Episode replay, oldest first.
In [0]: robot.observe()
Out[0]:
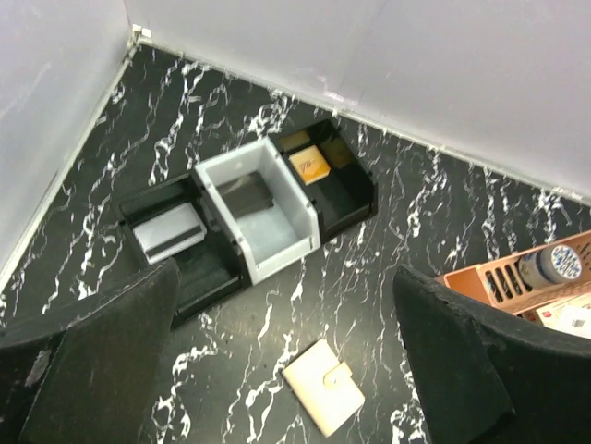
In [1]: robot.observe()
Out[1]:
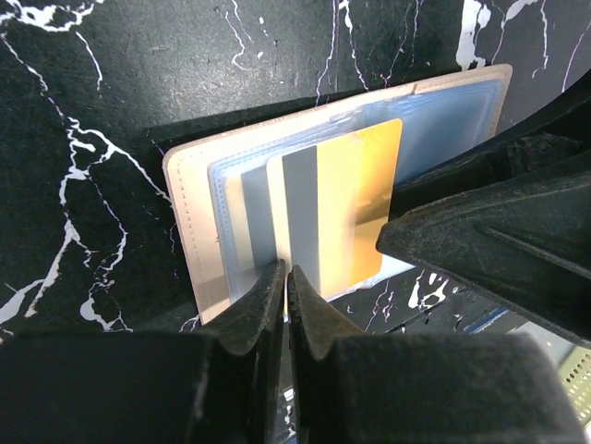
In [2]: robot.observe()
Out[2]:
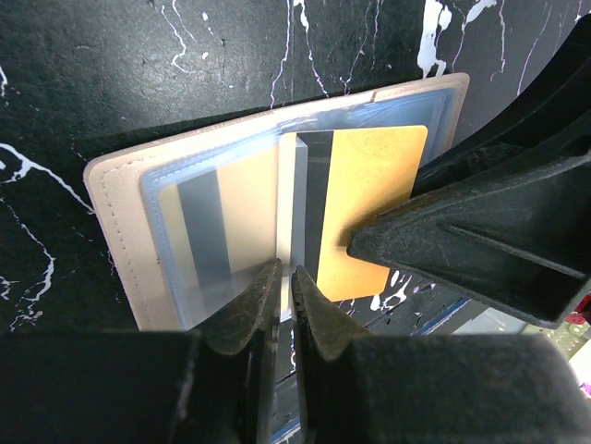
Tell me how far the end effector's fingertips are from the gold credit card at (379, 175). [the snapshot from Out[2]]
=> 0.053 m
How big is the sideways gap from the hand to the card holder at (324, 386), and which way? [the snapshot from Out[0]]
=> right: 0.051 m
